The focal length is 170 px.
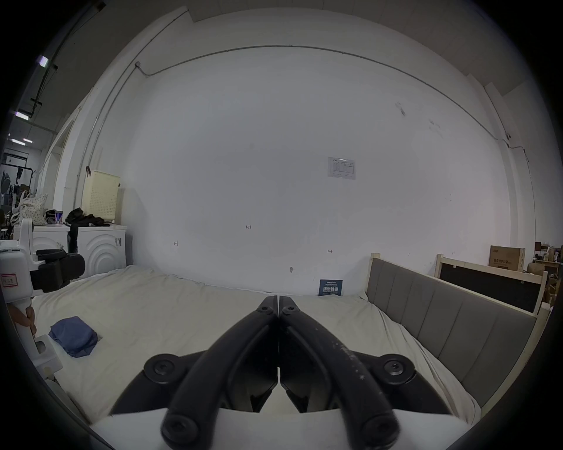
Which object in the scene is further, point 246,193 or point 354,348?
point 246,193

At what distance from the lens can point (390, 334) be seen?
0.539 meters

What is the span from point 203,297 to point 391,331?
103.8cm

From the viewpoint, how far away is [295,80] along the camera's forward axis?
3.944ft

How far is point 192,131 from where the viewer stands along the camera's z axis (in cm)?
122.6

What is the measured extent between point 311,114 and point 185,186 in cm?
123.1

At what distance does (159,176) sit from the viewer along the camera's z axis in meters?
1.235

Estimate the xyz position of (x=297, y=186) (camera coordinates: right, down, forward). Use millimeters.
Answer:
(117, -290, 1199)

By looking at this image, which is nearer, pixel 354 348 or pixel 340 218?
pixel 354 348

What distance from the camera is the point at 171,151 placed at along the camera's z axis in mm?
1232

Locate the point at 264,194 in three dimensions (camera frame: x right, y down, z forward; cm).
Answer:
(-12.6, -22.9, 120.5)

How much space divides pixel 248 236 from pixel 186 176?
0.746 m

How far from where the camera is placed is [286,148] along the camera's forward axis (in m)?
1.203

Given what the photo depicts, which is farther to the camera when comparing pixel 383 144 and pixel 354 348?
pixel 383 144

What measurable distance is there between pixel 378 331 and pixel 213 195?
1383 millimetres

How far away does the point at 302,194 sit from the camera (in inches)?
47.16

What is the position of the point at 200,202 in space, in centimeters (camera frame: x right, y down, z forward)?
(-64.6, -18.8, 122.0)

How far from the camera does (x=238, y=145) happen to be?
1.213m

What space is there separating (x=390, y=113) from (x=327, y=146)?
0.873m

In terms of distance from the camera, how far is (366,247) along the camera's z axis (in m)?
1.180

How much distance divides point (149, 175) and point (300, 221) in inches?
59.23
